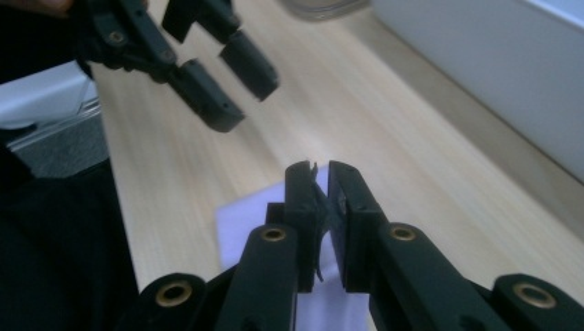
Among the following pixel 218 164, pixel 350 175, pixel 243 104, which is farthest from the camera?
pixel 243 104

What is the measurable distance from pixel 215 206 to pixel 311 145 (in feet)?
0.261

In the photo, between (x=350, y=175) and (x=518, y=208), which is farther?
(x=518, y=208)

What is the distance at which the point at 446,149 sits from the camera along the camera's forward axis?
204mm

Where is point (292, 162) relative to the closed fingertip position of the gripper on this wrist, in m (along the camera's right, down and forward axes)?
(-0.008, -0.009, 0.099)

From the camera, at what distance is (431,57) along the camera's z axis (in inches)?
9.38

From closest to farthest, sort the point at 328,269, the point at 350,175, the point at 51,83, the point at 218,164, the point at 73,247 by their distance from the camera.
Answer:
the point at 350,175 → the point at 328,269 → the point at 218,164 → the point at 73,247 → the point at 51,83

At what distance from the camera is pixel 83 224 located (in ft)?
0.929

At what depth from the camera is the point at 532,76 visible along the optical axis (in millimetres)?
171

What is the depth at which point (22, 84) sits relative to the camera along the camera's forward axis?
1.240m

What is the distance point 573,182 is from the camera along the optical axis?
18.3cm

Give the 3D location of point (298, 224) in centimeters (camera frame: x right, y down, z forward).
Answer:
(0.1, 1.3, 6.7)

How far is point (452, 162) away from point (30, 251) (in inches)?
13.56

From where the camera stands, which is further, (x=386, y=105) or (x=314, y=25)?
(x=314, y=25)

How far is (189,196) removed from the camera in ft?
0.674

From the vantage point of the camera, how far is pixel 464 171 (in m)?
0.193

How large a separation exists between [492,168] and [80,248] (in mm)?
338

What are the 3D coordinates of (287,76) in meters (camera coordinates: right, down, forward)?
(-0.004, -0.077, 0.259)

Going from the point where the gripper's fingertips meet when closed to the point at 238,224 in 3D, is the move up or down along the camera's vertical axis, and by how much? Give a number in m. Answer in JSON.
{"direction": "down", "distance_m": 0.031}

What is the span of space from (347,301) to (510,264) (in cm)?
9.1

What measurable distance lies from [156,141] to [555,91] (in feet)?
0.861

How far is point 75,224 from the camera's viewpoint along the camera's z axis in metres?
0.282

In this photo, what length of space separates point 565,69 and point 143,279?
0.259m

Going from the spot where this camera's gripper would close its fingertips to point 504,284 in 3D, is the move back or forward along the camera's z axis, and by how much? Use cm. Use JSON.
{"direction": "back", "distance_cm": 6.0}

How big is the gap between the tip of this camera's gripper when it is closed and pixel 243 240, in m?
0.090

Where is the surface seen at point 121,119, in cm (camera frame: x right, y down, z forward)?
(-14.3, -3.9, 25.1)
